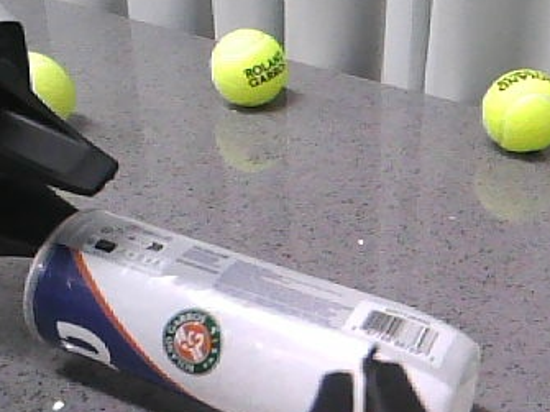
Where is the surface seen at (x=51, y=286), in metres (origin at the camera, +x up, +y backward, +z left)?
(-0.037, -0.381, 0.101)

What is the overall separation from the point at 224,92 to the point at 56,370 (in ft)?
1.14

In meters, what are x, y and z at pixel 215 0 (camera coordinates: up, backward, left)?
(0.219, -0.876, 0.062)

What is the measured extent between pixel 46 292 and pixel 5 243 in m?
0.04

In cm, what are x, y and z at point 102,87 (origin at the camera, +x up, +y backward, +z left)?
(10.9, -76.4, 15.7)

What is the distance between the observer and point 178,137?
26.50 inches

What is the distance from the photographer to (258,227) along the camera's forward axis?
21.67 inches

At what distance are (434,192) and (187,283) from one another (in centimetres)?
28.0

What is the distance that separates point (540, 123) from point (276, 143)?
0.21 meters

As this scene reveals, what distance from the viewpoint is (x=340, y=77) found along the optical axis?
2.602 ft

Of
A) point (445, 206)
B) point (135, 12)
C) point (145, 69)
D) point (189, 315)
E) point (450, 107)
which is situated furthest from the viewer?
point (135, 12)

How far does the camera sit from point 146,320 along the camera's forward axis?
1.180 feet

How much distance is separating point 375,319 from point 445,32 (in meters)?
0.45

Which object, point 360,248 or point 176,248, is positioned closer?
point 176,248

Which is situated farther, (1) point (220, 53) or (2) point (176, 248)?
(1) point (220, 53)

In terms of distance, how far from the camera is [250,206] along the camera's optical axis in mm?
574

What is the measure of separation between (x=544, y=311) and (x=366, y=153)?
228 mm

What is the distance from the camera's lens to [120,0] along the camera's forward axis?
3.249 feet

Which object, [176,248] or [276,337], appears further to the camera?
[176,248]

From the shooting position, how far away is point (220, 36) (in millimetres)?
895

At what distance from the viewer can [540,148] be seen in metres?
0.63

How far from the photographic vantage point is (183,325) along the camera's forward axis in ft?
1.16

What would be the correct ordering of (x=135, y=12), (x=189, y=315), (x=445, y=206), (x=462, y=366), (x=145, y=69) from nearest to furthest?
(x=462, y=366) < (x=189, y=315) < (x=445, y=206) < (x=145, y=69) < (x=135, y=12)
